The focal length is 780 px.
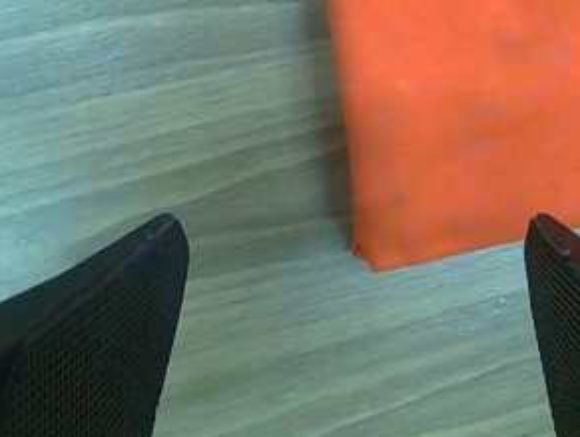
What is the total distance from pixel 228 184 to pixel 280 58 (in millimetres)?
35

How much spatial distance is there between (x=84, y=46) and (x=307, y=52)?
5.3 centimetres

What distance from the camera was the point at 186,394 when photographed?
21.8 cm

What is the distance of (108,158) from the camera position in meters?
0.197

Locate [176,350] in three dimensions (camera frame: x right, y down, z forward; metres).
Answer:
(-0.029, 0.034, 0.214)

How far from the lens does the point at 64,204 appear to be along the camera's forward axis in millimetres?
199

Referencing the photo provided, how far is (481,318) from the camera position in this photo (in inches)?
8.78

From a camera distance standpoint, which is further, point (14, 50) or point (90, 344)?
point (14, 50)

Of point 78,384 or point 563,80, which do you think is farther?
point 563,80

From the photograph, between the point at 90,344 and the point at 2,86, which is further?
the point at 2,86

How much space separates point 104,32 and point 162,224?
2.62 inches

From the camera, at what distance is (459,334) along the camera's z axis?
224 millimetres

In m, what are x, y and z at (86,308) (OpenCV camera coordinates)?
(-0.026, 0.011, 0.107)

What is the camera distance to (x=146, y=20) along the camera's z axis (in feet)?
0.618

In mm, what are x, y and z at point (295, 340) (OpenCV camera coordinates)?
(2, 33, 218)

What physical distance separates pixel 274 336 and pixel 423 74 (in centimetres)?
8.1

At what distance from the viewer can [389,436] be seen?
0.230 m

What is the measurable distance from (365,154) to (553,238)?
7.2cm

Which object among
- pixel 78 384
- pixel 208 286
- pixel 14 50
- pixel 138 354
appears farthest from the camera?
pixel 208 286

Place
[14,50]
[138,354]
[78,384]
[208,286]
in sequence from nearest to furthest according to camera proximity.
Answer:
[78,384]
[138,354]
[14,50]
[208,286]

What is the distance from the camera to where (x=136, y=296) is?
0.418 feet

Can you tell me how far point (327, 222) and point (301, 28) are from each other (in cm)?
5.1

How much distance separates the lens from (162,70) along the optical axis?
7.57 inches
